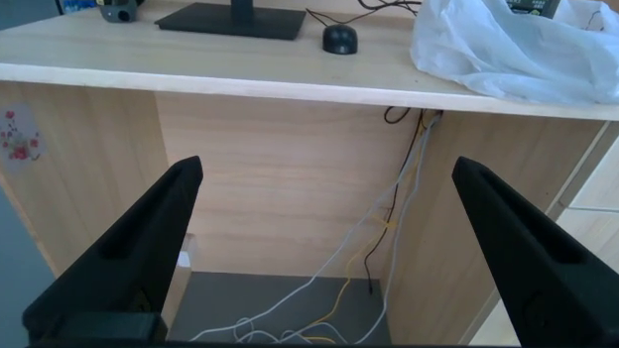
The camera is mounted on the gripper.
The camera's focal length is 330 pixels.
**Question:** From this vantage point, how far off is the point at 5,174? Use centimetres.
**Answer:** 46.2 cm

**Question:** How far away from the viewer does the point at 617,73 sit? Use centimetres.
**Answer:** 27.5 cm

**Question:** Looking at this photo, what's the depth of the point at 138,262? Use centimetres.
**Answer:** 7.9 cm

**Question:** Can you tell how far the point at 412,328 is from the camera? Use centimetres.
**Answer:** 91.9 cm

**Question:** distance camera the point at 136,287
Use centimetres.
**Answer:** 7.7 cm

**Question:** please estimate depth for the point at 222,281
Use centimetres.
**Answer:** 121.7 cm

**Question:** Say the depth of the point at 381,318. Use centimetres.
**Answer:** 112.9 cm

